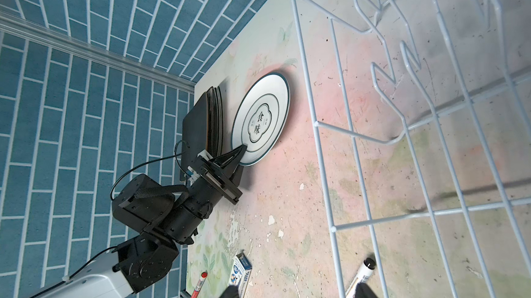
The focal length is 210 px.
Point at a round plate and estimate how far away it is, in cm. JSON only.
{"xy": [262, 112], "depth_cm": 41.9}
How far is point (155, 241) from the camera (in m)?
0.33
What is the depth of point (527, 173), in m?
0.17
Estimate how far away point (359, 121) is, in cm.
27.9
